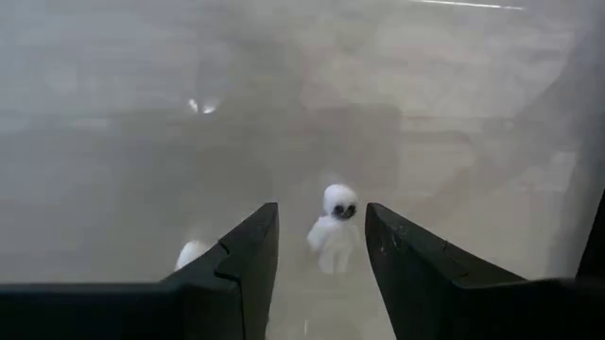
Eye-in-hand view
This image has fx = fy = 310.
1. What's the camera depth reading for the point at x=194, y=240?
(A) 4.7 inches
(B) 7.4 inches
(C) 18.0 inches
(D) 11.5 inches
(A) 4.7 inches
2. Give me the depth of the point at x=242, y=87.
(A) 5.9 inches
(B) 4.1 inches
(B) 4.1 inches
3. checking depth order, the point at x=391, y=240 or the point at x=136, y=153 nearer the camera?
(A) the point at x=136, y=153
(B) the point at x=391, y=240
(B) the point at x=391, y=240
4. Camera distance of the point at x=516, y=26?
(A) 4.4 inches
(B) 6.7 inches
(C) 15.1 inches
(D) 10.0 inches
(A) 4.4 inches
